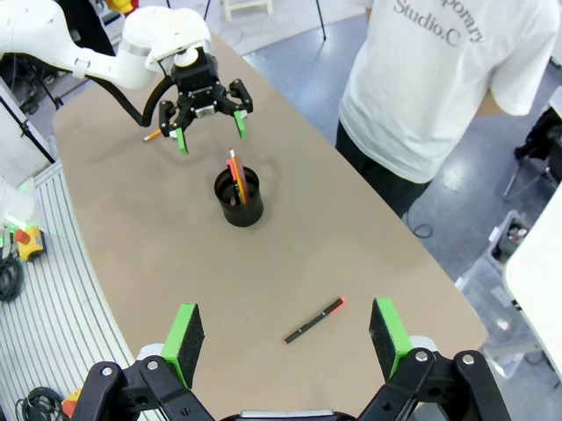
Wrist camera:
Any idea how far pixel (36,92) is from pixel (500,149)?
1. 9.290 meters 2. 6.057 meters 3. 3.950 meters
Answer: 3
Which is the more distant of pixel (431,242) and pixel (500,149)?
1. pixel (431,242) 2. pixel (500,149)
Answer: 2
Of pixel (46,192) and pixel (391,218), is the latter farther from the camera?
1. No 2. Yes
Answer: 1
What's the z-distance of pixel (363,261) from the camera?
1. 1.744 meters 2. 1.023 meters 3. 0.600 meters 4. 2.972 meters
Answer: 3
